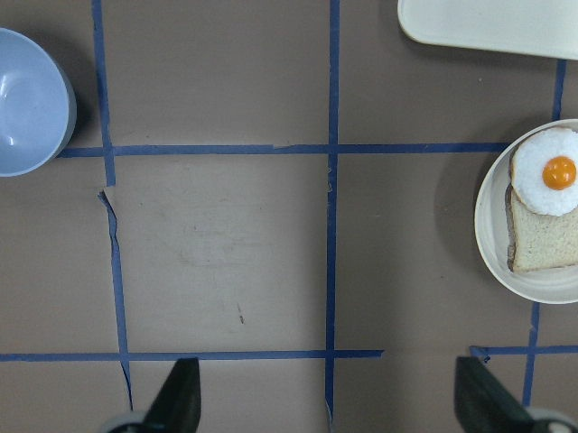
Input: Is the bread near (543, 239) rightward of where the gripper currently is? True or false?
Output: true
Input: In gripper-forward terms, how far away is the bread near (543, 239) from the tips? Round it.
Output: About 0.30 m, forward only.
